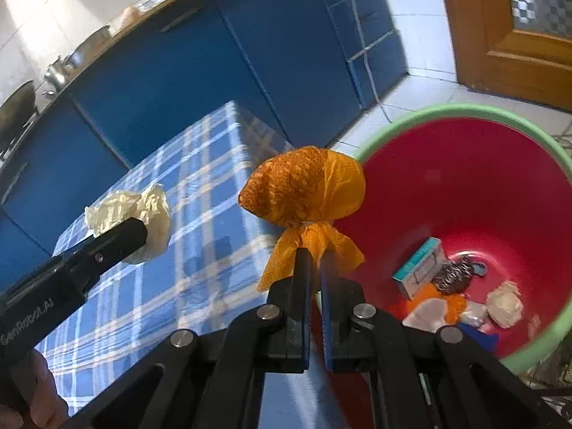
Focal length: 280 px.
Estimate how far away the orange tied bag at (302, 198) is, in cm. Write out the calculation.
Real size ≈ 5.0 cm
Opposite edges: (293, 150), (316, 265)
Size in pixels = √((316 − 293)² + (265 − 150)²) = 117 px
Depth = focal length × real size ÷ size in pixels = 280 × 5.0 ÷ 117 = 12.0 cm
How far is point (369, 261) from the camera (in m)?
0.328
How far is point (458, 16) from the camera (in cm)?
83.4
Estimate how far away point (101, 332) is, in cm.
21.2
